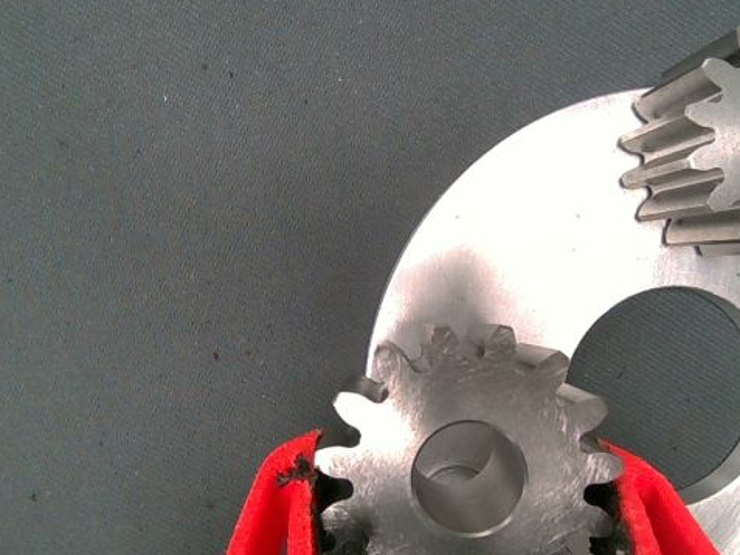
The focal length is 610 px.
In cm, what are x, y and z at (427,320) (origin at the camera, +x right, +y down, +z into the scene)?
(1.3, 1.0, 13.5)

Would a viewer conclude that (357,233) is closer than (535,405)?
No

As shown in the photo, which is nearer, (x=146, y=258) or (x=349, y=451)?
(x=349, y=451)

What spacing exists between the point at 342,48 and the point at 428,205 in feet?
0.13

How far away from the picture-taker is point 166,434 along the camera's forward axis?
139 mm

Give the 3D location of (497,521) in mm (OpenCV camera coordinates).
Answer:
(17, 33, 78)

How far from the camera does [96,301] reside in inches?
5.46

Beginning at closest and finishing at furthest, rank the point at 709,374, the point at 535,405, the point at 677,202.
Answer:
1. the point at 535,405
2. the point at 677,202
3. the point at 709,374

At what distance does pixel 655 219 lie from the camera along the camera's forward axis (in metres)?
0.13

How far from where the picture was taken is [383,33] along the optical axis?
0.14 m

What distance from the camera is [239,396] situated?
14.0 cm

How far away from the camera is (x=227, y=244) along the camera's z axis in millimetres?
139

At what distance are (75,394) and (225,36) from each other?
0.09 m

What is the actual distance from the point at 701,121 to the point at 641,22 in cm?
4.7

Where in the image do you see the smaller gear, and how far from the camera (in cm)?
(473, 476), 9.0 cm

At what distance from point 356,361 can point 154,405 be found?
1.86 inches

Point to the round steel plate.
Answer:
(512, 244)

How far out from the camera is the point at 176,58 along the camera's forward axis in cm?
13.9

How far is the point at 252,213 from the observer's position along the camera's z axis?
0.457ft
